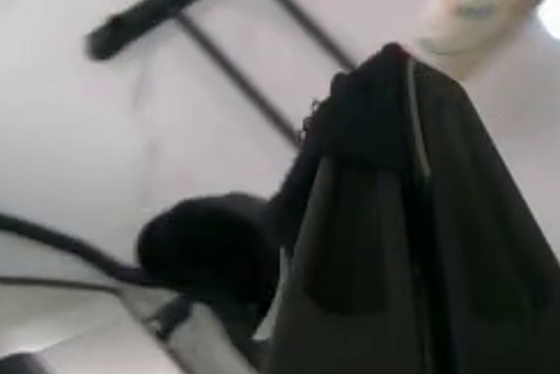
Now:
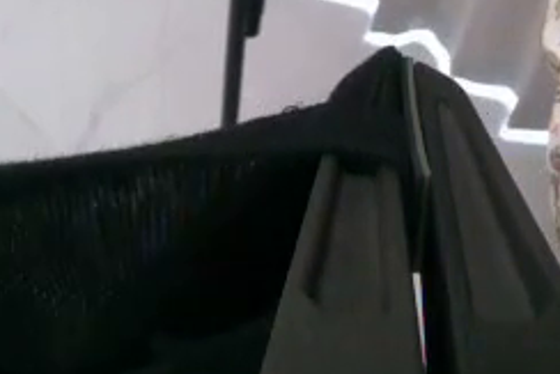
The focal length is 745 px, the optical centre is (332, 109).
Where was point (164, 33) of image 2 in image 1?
out of view
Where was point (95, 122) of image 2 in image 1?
out of view
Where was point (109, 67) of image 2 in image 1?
out of view
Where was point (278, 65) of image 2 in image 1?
out of view
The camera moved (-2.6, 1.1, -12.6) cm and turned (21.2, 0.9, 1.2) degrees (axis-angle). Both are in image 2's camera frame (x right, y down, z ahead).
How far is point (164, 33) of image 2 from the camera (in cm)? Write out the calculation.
In image 1: out of view, so can't triangulate
Estimated depth ≈ 156.2 cm
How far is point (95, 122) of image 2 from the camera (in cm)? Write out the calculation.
In image 1: out of view, so can't triangulate
Estimated depth ≈ 137.9 cm
